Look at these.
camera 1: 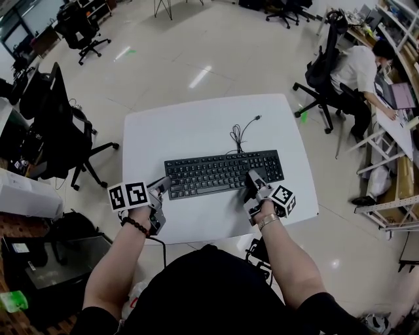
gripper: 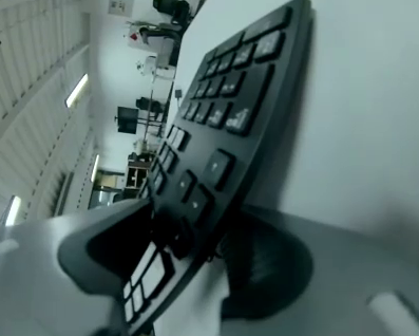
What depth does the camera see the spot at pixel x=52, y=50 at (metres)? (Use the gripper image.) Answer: 1.51 m or so.
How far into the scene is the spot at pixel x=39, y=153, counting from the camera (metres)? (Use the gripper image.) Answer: Depth: 2.15 m.
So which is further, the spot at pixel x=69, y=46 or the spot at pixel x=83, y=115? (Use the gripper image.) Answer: The spot at pixel x=83, y=115 is farther.
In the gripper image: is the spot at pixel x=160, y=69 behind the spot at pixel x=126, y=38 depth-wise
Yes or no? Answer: yes
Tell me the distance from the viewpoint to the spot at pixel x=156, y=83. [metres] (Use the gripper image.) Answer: Around 3.94 m.
